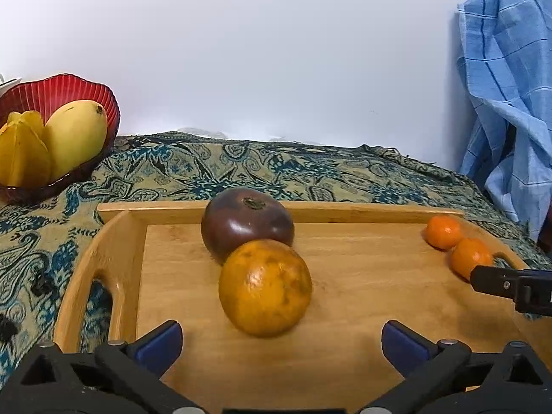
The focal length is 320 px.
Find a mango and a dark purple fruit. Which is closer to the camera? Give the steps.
Mango: at (75, 138), depth ≈ 27.7 cm
Dark purple fruit: at (248, 225), depth ≈ 20.5 cm
Compare the depths: 20.5 < 27.7
Closer: dark purple fruit
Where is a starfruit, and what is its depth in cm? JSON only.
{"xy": [20, 151], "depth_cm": 22.7}
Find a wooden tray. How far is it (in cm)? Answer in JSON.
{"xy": [353, 284], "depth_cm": 23.7}
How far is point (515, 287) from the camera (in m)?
0.16
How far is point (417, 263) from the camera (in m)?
0.27
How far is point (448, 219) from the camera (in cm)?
28.8
